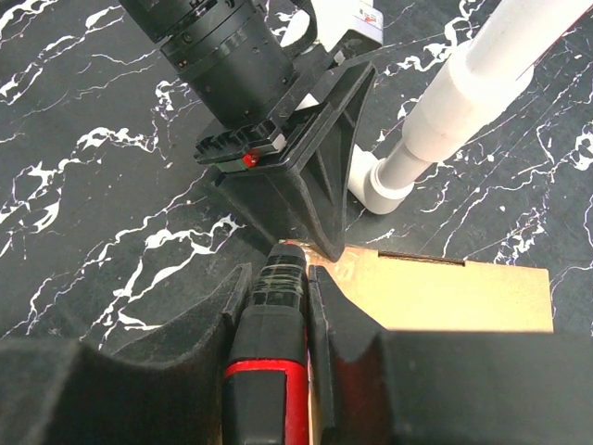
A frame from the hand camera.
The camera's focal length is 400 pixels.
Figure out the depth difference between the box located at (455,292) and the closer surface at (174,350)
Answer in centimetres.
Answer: 18.7
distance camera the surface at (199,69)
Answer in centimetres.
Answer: 20.3
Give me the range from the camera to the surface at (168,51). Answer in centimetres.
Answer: 20.5
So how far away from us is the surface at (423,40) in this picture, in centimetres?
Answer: 39.9
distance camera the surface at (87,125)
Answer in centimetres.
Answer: 34.2
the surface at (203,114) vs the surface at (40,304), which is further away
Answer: surface at (203,114)
